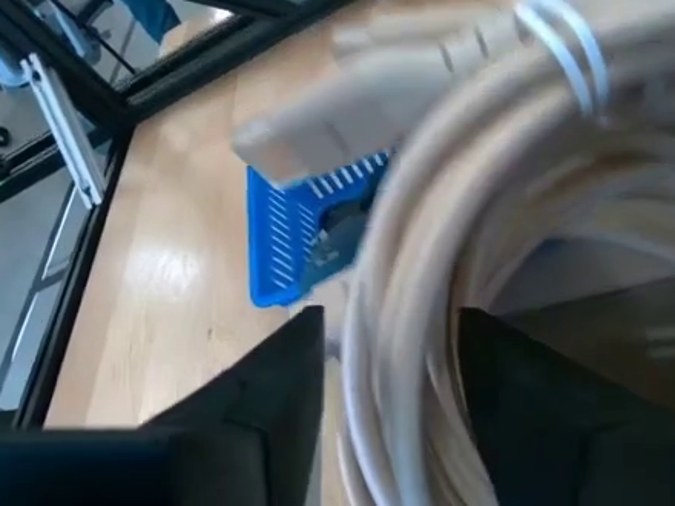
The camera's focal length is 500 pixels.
Q1. I want to know how far point [144, 192] is from the camera. (Unit: millimeters)
A1. The depth is 451 millimetres.

Q2. Guess how far point [111, 417] is from the lens. (Unit: millimeters)
A2. Depth: 312 millimetres.

Q3. Please report the distance between the lens and point [26, 315]. (Unit: millimeters)
A3. 2101 millimetres from the camera.

Q4. Point [198, 49] is further than point [194, 235] by how much in millimeters?
A4. That's about 145 millimetres.

Q5. From where this photo was taken, how far away is point [382, 220] in millimeters?
A5. The depth is 98 millimetres.

Q6. Along the viewing direction, how far away is point [674, 336] in millimeters?
A6. Point [674, 336] sits about 177 millimetres away.

Q7. How far is point [144, 192] away from point [26, 315] in millimeters?
A7. My estimate is 2018 millimetres.

